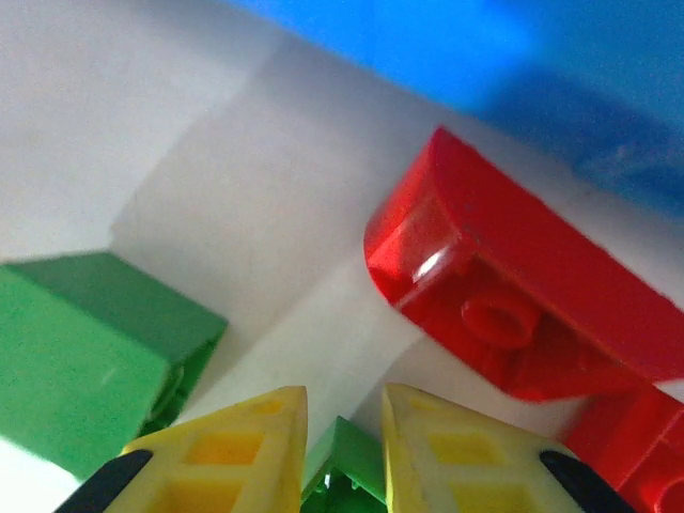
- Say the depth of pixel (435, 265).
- 7.9 cm
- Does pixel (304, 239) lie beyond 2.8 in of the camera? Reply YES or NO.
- YES
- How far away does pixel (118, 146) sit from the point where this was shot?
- 10.6 cm
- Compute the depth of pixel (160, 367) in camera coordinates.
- 7.6 cm
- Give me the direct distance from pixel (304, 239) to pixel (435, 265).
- 3.7 cm
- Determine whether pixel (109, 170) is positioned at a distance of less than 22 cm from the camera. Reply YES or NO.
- YES
